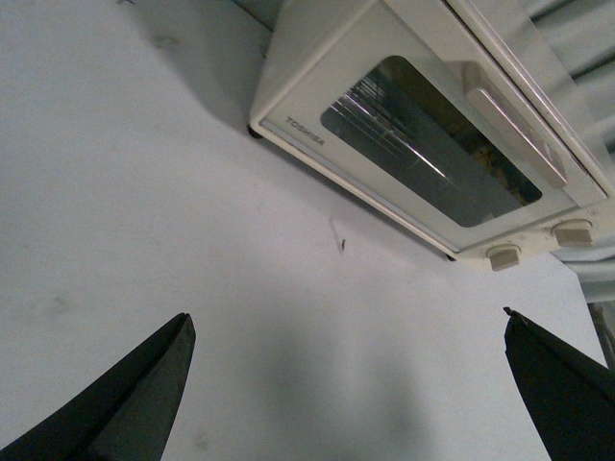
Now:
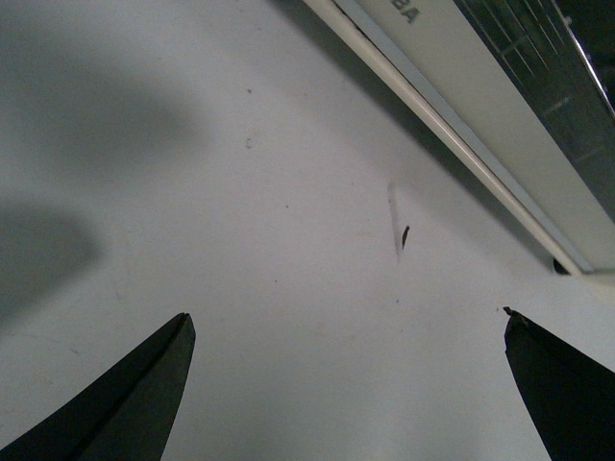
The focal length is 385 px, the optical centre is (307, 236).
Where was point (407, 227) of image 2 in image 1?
[344, 239]
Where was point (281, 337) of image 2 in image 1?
[290, 294]
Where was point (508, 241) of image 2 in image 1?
[410, 243]
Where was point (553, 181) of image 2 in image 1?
[412, 203]
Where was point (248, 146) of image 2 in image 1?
[259, 209]
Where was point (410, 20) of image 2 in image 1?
[321, 144]
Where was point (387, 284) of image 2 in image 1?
[338, 269]
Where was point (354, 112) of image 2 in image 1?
[304, 185]
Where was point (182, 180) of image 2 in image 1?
[236, 227]
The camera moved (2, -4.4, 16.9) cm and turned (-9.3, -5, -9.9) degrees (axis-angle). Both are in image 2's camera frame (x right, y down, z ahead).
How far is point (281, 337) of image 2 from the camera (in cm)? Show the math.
Same point in image 1: (290, 294)
Lens distortion: small
With the camera's turn undone = (290, 294) rotated by (9.3, 5, 9.9) degrees = (319, 230)
Disparity in y = 230 - 337 = -107 px
Pixels from centre = 230 - 236 = -6 px
Depth = (focal length * move down - pixels from centre * move ahead) / disparity = (385 * (-4.4) - (-6) * 16.9) / (-107) = (-1694 - (-101.4)) / (-107) = -1592.6 / (-107) = 14.9 cm
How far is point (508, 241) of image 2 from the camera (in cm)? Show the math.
Same point in image 1: (410, 243)
Lens distortion: small
With the camera's turn undone = (410, 243) rotated by (9.3, 5, 9.9) degrees = (450, 201)
Disparity in x = 450 - 508 = -58 px
Pixels from centre = 450 - 307 = 143 px
Depth = (focal length * move right - pixels from centre * move ahead) / disparity = (385 * 2 - 143 * 16.9) / (-58) = (770 - 2416.7) / (-58) = -1646.7 / (-58) = 28.4 cm
